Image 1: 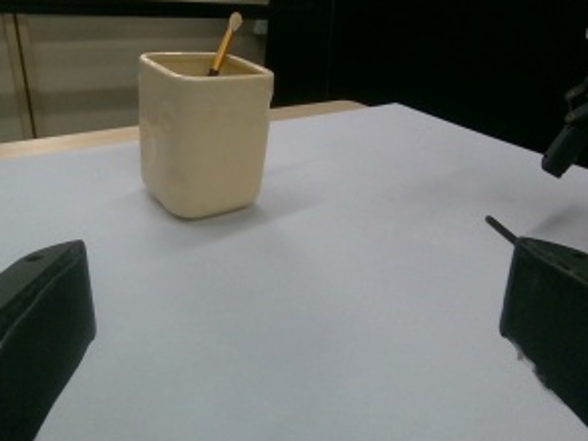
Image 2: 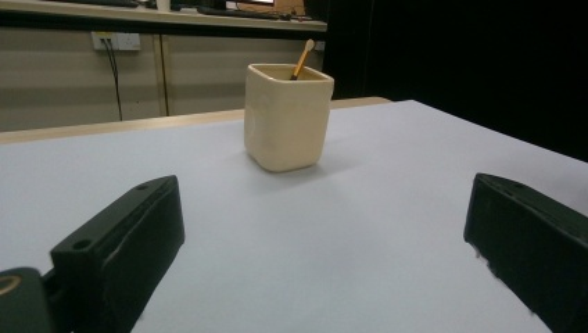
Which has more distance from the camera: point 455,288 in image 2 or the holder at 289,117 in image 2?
holder at 289,117 in image 2

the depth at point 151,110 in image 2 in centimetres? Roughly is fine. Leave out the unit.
143

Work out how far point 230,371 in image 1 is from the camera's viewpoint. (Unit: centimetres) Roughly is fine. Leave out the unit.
21

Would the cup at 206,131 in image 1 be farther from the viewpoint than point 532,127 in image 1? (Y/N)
N

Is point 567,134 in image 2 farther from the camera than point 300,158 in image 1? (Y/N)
Y

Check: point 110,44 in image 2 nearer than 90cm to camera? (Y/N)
N

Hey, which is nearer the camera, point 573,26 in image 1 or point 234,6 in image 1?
point 573,26 in image 1

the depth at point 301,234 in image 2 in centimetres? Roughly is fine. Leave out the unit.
26

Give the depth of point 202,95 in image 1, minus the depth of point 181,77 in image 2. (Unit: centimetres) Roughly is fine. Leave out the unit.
-117

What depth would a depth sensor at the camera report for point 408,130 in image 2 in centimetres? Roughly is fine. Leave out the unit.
54

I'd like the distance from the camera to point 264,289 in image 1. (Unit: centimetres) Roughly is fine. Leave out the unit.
27

